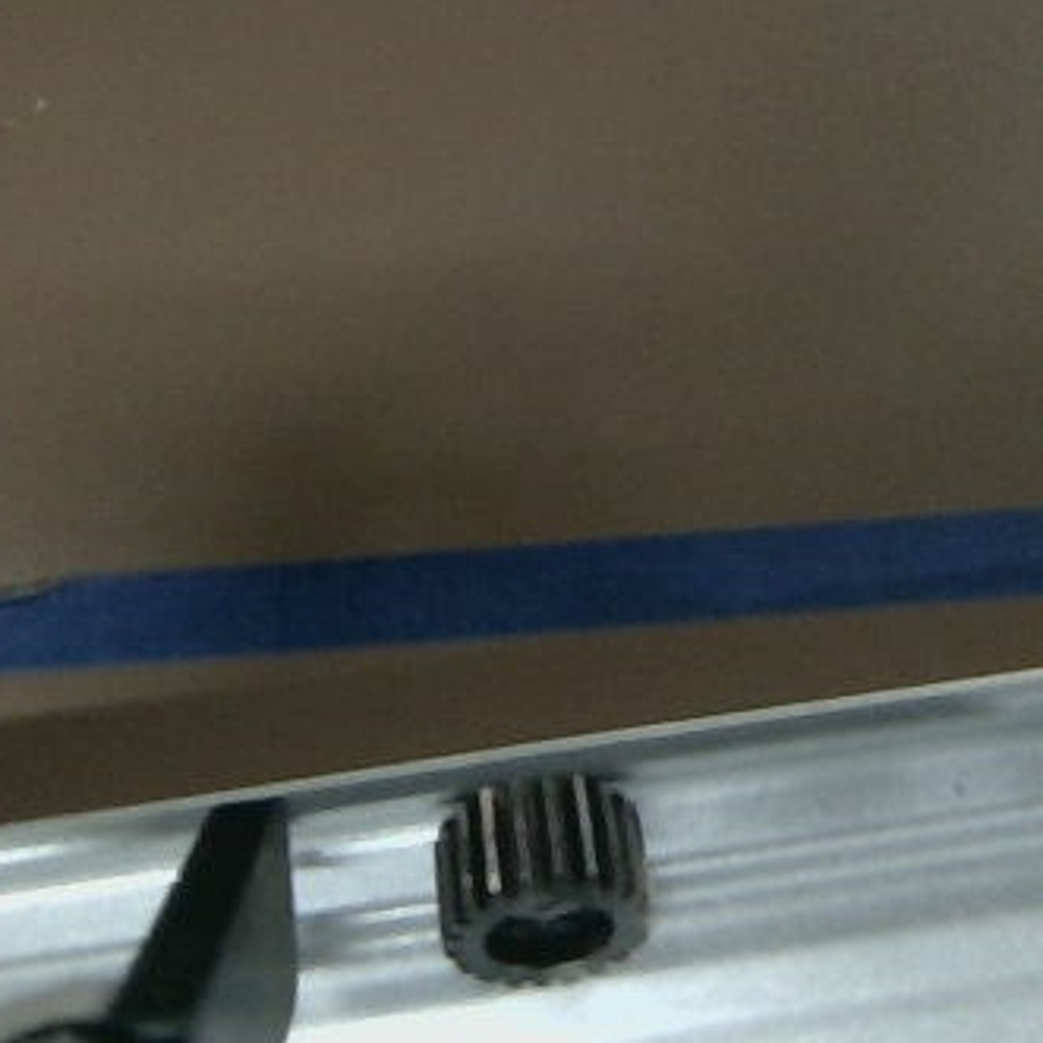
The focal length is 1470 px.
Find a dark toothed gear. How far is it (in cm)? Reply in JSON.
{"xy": [537, 855], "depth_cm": 14.6}
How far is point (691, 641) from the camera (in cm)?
16.9
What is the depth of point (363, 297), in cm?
17.4
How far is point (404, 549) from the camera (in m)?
0.169
